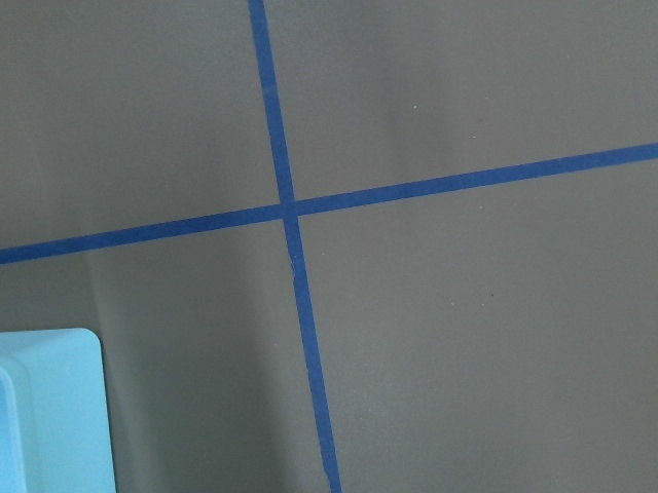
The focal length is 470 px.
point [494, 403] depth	12.9 inches
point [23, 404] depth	9.3 inches
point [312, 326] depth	12.8 inches
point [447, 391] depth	12.9 inches
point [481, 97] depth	12.3 inches
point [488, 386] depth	12.9 inches
